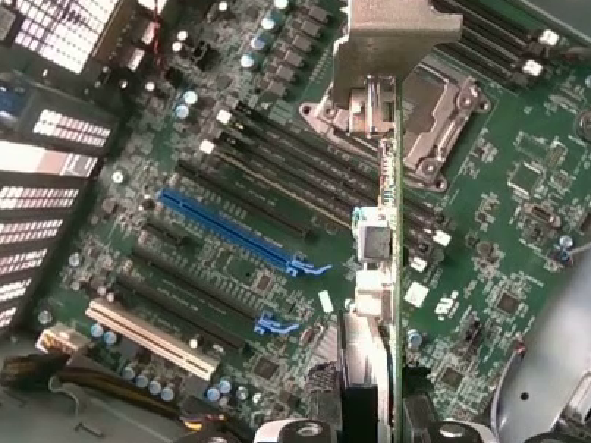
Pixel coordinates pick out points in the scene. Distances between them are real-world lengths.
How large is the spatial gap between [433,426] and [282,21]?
29.3 centimetres

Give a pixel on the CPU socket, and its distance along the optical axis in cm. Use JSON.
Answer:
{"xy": [433, 134], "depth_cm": 34.9}

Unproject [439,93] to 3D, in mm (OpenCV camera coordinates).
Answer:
(88, -79, 349)

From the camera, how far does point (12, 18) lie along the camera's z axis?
0.232 meters

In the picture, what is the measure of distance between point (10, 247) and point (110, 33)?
0.428 feet

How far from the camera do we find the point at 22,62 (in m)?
0.270

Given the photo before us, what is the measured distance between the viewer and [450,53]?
34.9 cm

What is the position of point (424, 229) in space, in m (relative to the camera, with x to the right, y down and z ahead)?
(0.080, 0.005, 0.351)

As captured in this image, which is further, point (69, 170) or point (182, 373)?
point (182, 373)

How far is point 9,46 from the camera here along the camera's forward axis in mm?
242

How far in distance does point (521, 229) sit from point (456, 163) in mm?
58

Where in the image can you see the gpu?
[390, 346]

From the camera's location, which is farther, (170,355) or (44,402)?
(170,355)

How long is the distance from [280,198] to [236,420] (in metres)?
0.142

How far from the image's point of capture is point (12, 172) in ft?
0.911

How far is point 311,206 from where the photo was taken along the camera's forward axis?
0.356 metres

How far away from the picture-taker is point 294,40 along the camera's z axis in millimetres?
354

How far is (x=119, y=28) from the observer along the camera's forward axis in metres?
0.338
